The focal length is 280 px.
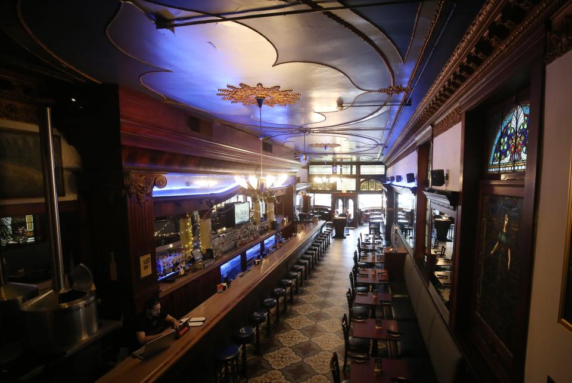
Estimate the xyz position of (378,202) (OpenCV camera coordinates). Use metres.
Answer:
(7.56, 0.90, 22.53)

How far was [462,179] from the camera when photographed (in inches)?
140

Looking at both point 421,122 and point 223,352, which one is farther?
point 421,122

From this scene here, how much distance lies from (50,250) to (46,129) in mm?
1623

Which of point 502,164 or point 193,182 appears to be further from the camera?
point 193,182

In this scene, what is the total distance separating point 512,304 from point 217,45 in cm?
395

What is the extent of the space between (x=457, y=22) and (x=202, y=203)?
288 inches

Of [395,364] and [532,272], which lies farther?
[395,364]

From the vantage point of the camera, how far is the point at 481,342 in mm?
3463

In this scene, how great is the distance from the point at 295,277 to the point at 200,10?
7188 mm

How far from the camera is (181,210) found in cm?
732

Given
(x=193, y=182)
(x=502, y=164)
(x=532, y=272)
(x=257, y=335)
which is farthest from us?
(x=193, y=182)

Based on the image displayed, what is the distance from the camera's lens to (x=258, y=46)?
9.23 feet

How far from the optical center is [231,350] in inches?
173

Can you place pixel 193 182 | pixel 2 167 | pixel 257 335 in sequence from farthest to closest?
pixel 193 182 → pixel 257 335 → pixel 2 167

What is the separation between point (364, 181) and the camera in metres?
20.8

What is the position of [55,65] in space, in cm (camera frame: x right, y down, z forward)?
(-272, -149, 327)

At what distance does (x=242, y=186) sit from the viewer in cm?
890

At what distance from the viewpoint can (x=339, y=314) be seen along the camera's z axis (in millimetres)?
7254

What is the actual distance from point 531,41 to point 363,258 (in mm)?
8357

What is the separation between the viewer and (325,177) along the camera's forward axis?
819 inches

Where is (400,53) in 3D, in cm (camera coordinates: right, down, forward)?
(124, -149, 299)

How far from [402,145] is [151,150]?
25.9ft
